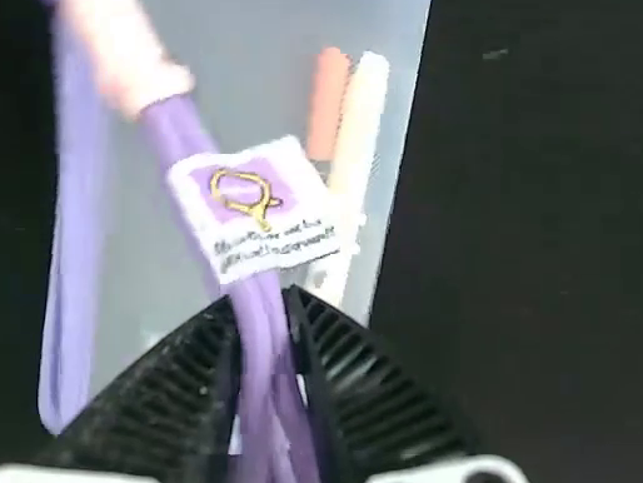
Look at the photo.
(1) Which has the lower depth value, the point at [140, 454] or the point at [506, 111]? Reply in plain English.
Solution: Should be the point at [140, 454].
(2) dist the point at [578, 383] to the point at [576, 119]? Report lengths in inches. No need to be exact. Reply in plain English.
Solution: I get 6 inches.
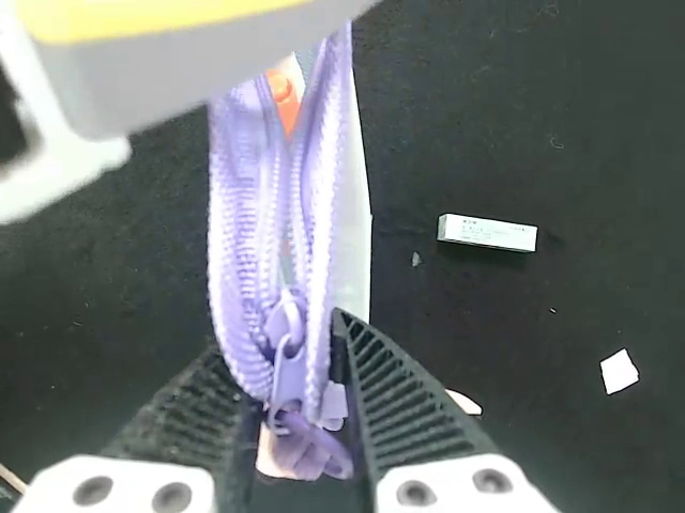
(3) dist the point at [447, 243] to the point at [638, 442]? Report lengths in inches. No need to be exact. Reply in plain English.
Solution: I get 7 inches.
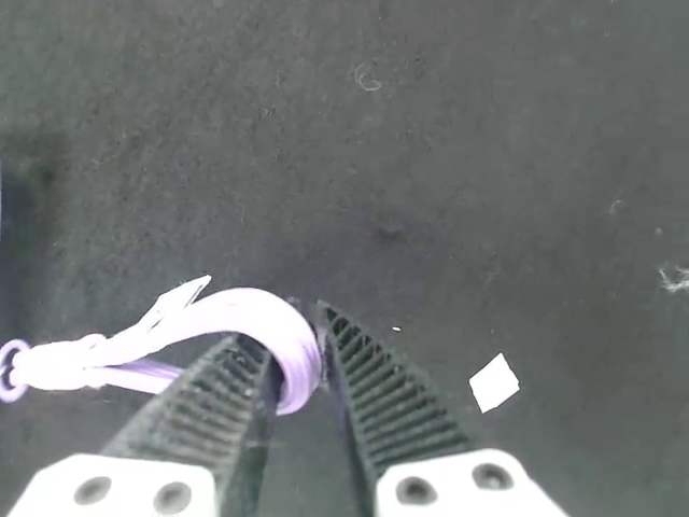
(4) dist the point at [99, 225] to the point at [223, 366]? Report lengths in inches. No need to be exact. Reply in plain English.
Solution: I get 5 inches.
